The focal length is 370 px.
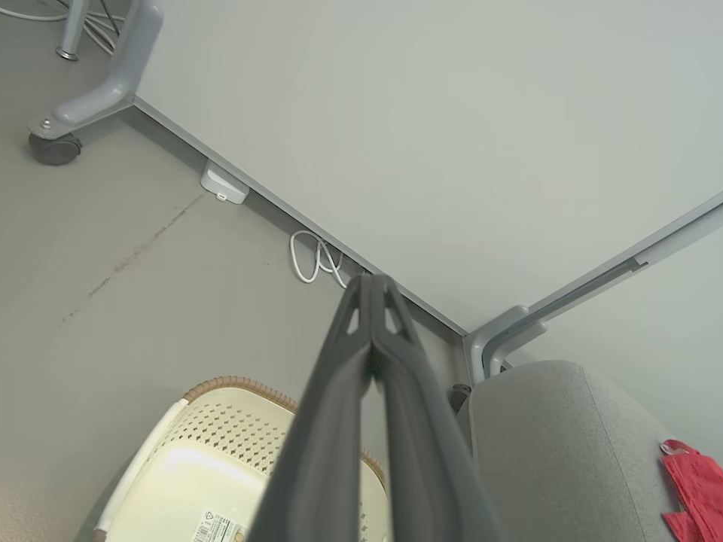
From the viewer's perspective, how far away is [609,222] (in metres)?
0.707

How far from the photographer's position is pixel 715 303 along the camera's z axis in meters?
0.780

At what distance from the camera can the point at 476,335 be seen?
95.7 cm

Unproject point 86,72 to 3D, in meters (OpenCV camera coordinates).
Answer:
(-0.555, -0.402, 0.738)

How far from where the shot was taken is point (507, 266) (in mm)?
809

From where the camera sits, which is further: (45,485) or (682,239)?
(682,239)

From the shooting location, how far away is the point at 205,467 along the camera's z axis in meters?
0.467

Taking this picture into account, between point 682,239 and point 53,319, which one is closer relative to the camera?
point 53,319

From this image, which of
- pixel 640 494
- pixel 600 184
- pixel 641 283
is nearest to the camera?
pixel 640 494

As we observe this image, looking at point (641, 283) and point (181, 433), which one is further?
point (641, 283)

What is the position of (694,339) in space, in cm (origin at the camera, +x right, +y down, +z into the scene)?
(82.8, 17.1, 85.5)

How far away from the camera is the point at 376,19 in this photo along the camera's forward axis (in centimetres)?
54.9

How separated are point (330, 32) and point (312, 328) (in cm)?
52.2

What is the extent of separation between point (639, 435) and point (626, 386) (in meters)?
0.585

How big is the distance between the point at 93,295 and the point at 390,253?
54.1 centimetres

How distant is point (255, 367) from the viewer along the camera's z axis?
60.9 cm

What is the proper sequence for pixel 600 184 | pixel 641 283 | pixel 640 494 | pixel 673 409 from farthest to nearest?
pixel 673 409 > pixel 641 283 > pixel 600 184 > pixel 640 494

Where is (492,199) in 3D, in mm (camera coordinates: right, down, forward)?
(261, -141, 712)

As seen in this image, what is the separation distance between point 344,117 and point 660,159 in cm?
57.2

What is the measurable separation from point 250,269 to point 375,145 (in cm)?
33.5

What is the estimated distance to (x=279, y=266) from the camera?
0.775 meters

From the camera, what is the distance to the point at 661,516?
1.411ft

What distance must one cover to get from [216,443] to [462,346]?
0.750 meters
